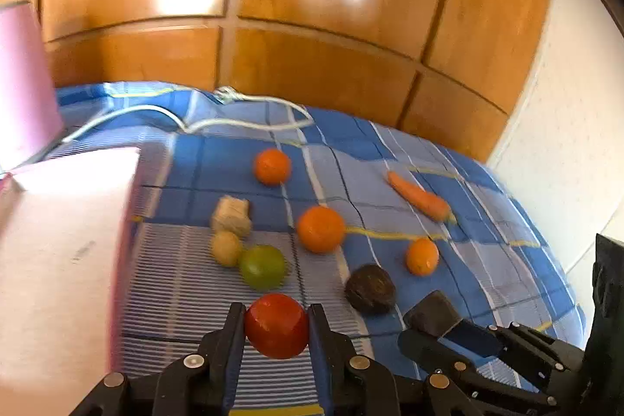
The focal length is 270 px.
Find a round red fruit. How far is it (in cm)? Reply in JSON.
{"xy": [276, 331], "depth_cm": 10.1}
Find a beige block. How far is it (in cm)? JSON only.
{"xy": [231, 215], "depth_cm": 20.6}
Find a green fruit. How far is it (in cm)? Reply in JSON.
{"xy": [262, 266], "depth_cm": 18.1}
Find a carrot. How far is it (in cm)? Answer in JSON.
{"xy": [419, 195], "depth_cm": 30.7}
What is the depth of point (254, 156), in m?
0.308
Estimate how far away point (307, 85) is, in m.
0.436
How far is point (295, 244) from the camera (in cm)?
23.3
